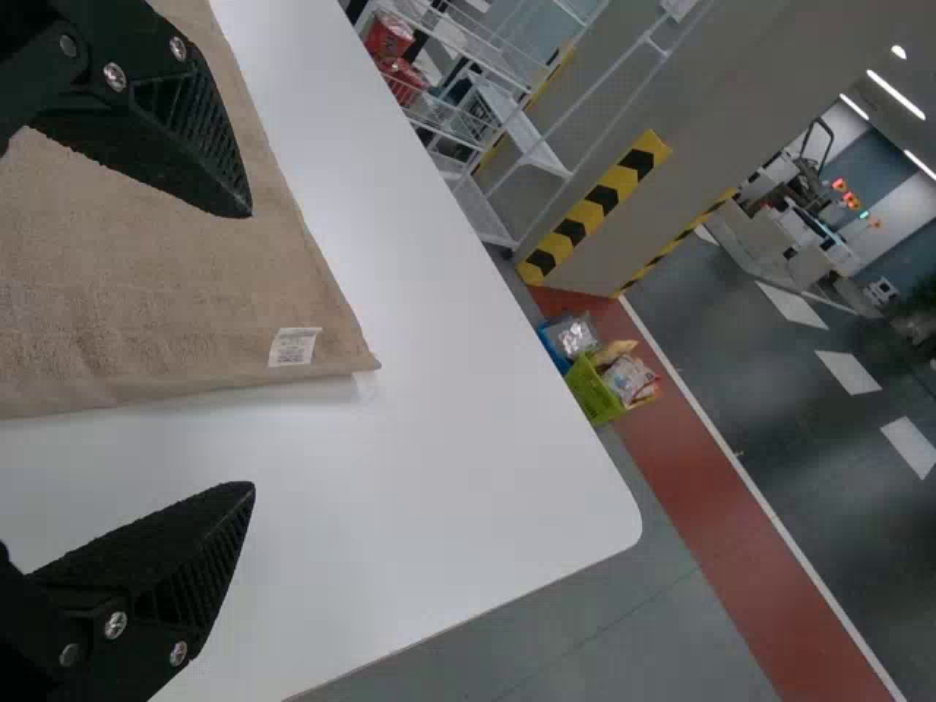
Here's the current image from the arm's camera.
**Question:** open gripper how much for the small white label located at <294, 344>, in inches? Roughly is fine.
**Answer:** 1

